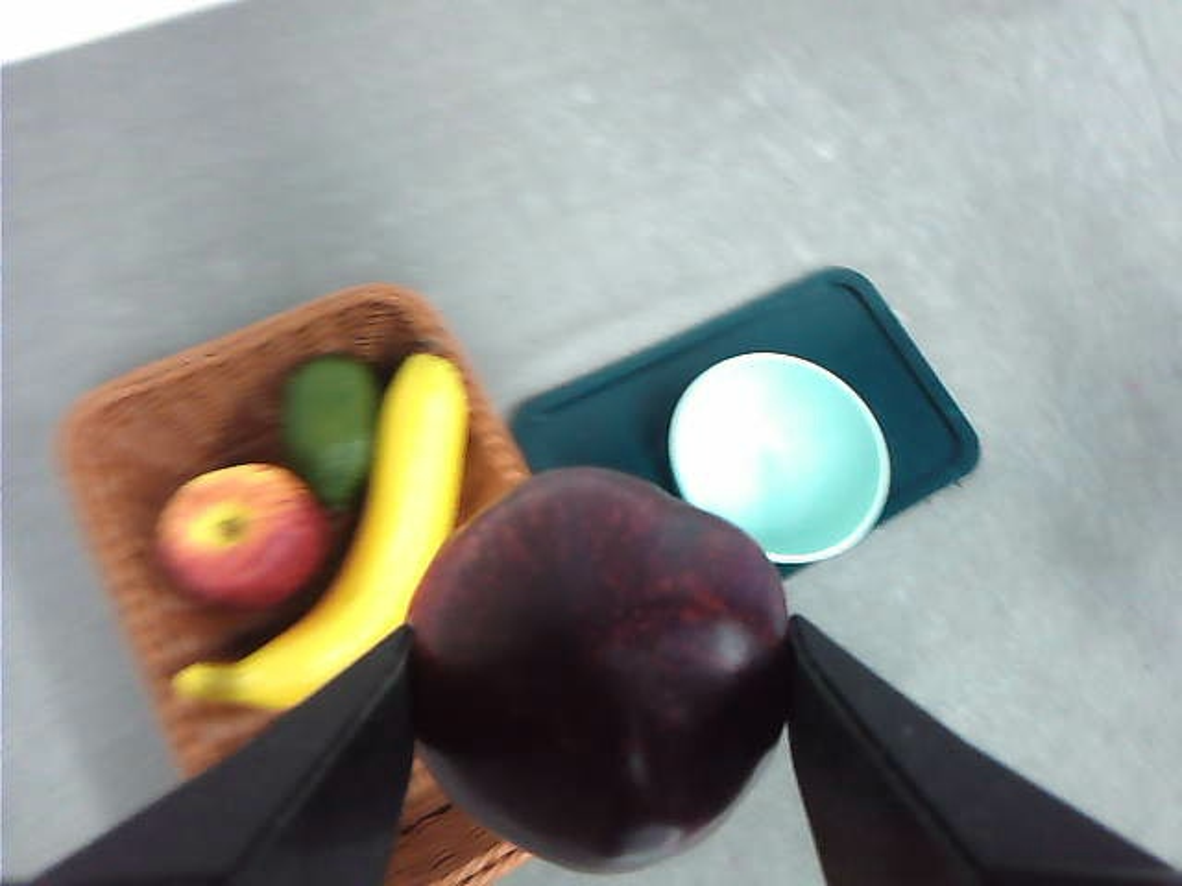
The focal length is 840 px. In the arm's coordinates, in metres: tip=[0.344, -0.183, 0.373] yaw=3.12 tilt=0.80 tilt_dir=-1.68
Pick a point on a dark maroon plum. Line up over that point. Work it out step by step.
Dark maroon plum: pixel (601, 626)
Where the gripper would land: (611, 645)
Error right in the image ≈ -0.003 m
Error up in the image ≈ -0.002 m
Image right, in the arm's axes = (cos(yaw), sin(yaw)) = (cos(3.12), sin(3.12)) = (-1.000, 0.022)
Image up, in the arm's axes = (-sin(yaw), cos(yaw)) = (-0.022, -1.000)
Move = error right × image right + error up × image up = -0.003 × (-1.000, 0.022) + (-0.002) × (-0.022, -1.000) = (0.003, 0.002) m
Target = tip + move = (0.344, -0.183) + (0.003, 0.002) = (0.347, -0.181) m
Distance to move = √(0.003² + 0.002²) = 0.004 m
Lined up before the move (within 0.02 m)? 0.004 < 0.02, so yes
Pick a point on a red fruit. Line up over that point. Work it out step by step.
Red fruit: pixel (244, 526)
Where the gripper would land: (611, 645)
Error right in the image ≈ -0.144 m
Error up in the image ≈ 0.106 m
Image right, in the arm's axes = (cos(yaw), sin(yaw)) = (cos(3.12), sin(3.12)) = (-1.000, 0.022)
Image up, in the arm's axes = (-sin(yaw), cos(yaw)) = (-0.022, -1.000)
Move = error right × image right + error up × image up = -0.144 × (-1.000, 0.022) + 0.106 × (-0.022, -1.000) = (0.142, -0.109) m
Target = tip + move = (0.344, -0.183) + (0.142, -0.109) = (0.486, -0.292) m
Distance to move = √(0.142² + (-0.109)²) = 0.179 m
Lined up before the move (within 0.02 m)? 0.179 ≥ 0.02, so no
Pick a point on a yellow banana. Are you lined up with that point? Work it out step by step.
Yellow banana: pixel (416, 475)
Where the gripper would land: (611, 645)
Error right in the image ≈ -0.070 m
Error up in the image ≈ 0.139 m
Image right, in the arm's axes = (cos(yaw), sin(yaw)) = (cos(3.12), sin(3.12)) = (-1.000, 0.022)
Image up, in the arm's axes = (-sin(yaw), cos(yaw)) = (-0.022, -1.000)
Move = error right × image right + error up × image up = -0.070 × (-1.000, 0.022) + 0.139 × (-0.022, -1.000) = (0.067, -0.141) m
Target = tip + move = (0.344, -0.183) + (0.067, -0.141) = (0.411, -0.324) m
Distance to move = √(0.067² + (-0.141)²) = 0.156 m
Lined up (within 0.02 m)? 0.156 ≥ 0.02, so no
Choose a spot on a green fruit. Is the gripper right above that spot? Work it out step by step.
Green fruit: pixel (329, 395)
Where the gripper would land: (611, 645)
Error right in the image ≈ -0.117 m
Error up in the image ≈ 0.180 m
Image right, in the arm's axes = (cos(yaw), sin(yaw)) = (cos(3.12), sin(3.12)) = (-1.000, 0.022)
Image up, in the arm's axes = (-sin(yaw), cos(yaw)) = (-0.022, -1.000)
Move = error right × image right + error up × image up = -0.117 × (-1.000, 0.022) + 0.180 × (-0.022, -1.000) = (0.113, -0.183) m
Target = tip + move = (0.344, -0.183) + (0.113, -0.183) = (0.457, -0.366) m
Distance to move = √(0.113² + (-0.183)²) = 0.215 m
Lined up (within 0.02 m)? 0.215 ≥ 0.02, so no
